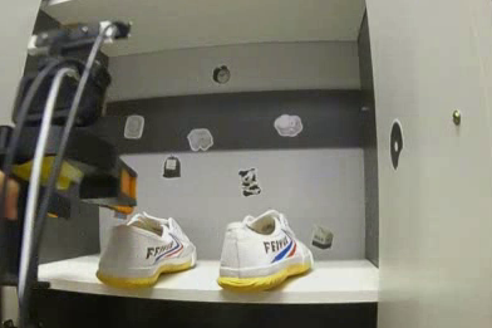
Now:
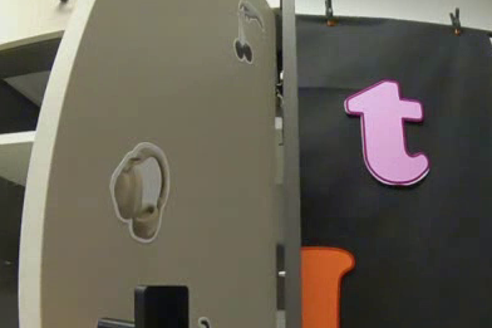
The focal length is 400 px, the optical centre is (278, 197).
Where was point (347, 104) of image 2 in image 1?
out of view
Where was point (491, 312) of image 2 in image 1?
out of view
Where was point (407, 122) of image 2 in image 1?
hidden
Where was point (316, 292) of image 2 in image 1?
hidden
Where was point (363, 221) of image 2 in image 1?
hidden
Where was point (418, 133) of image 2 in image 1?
hidden
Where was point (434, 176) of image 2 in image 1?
hidden
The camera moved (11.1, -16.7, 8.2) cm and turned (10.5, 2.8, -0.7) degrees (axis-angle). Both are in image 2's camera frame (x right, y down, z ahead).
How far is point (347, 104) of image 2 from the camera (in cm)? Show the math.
Match in image 1: out of view, so can't triangulate
Depth by eye ≈ 88.4 cm
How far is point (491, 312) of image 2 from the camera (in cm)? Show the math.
Match in image 1: out of view, so can't triangulate
Depth by eye ≈ 73.1 cm
